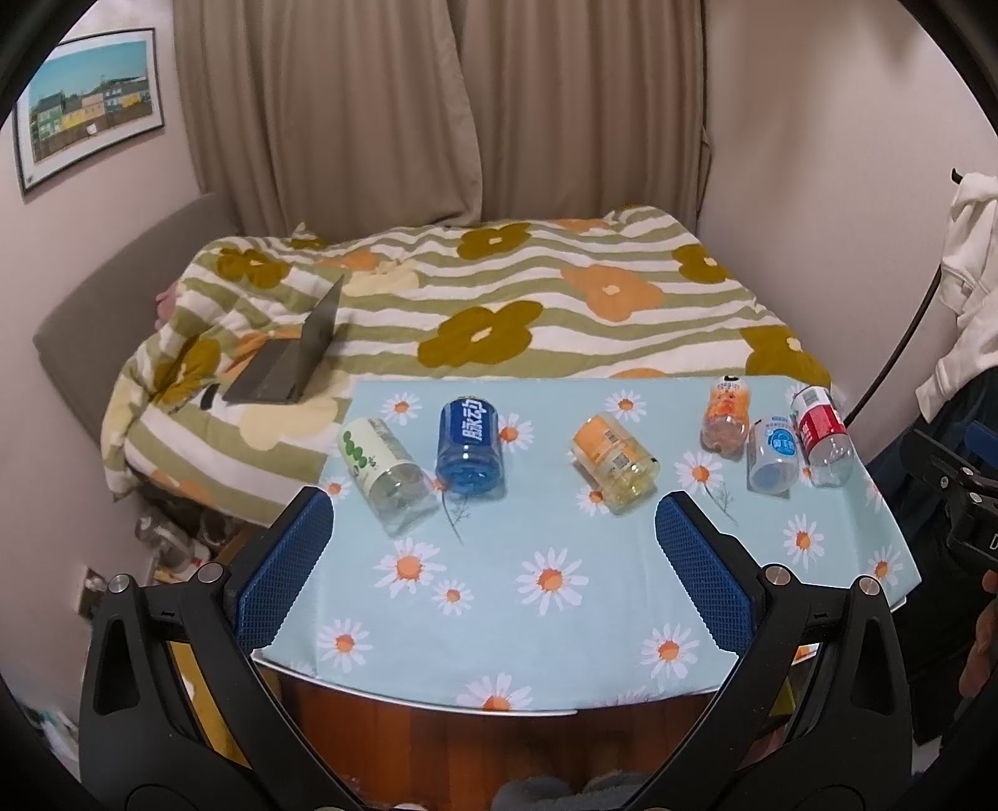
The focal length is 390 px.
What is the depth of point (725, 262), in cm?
129.0
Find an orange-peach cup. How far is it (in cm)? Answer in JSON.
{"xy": [726, 411], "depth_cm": 37.6}
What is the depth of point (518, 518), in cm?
36.9
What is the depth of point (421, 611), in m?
0.297
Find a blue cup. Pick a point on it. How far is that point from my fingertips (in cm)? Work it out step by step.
Where the fingertips would meet: at (495, 481), depth ~ 13.1 cm
Blue cup: at (468, 446), depth ~ 36.3 cm
Forward = object depth - fingertip depth = 36.3 - 13.1 = 23.2 cm
Right of the fingertips ~ -2.6 cm
Down from the fingertips ~ 2.8 cm
Total distance = sqrt(forward**2 + right**2 + down**2) = sqrt(23.2**2 + (-2.6)**2 + 2.8**2) = 23.5 cm
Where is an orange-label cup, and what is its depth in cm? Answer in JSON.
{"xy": [615, 461], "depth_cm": 34.7}
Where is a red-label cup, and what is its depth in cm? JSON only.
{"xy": [823, 433], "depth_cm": 34.1}
